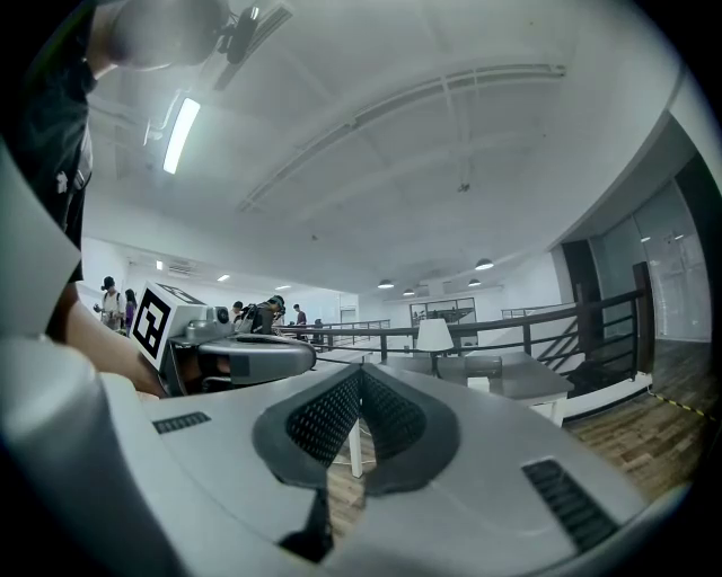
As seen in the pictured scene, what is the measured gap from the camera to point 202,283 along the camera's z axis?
5888 mm

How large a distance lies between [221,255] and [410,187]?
5.390 m

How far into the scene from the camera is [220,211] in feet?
9.661

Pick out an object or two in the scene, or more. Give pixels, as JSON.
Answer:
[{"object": "table", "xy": [519, 378]}]

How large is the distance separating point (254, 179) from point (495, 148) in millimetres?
4245

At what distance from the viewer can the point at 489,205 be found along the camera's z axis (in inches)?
141.70

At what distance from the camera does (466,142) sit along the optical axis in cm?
208.6

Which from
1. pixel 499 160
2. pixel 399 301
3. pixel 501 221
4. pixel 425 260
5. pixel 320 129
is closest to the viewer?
pixel 320 129

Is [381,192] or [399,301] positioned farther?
[399,301]

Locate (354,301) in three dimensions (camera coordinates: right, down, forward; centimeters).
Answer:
(-31.4, 83.6, 753.1)

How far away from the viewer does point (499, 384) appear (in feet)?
2.209

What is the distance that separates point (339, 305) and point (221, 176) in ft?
20.322

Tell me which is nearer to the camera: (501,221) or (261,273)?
(501,221)

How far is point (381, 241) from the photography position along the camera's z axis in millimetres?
5328

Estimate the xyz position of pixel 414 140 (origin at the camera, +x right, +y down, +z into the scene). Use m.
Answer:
(0.827, -2.239, 2.170)

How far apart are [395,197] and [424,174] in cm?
83.8

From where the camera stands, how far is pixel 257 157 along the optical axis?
2.041 metres

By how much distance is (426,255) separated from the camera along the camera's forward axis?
20.090 ft
